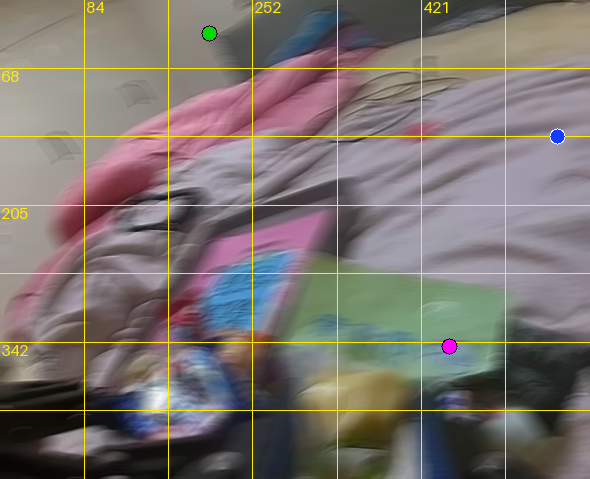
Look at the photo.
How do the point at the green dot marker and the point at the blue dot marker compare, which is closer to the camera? The point at the blue dot marker.
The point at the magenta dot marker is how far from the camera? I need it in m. 0.115 m.
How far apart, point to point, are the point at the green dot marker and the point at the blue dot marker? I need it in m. 2.840 m.
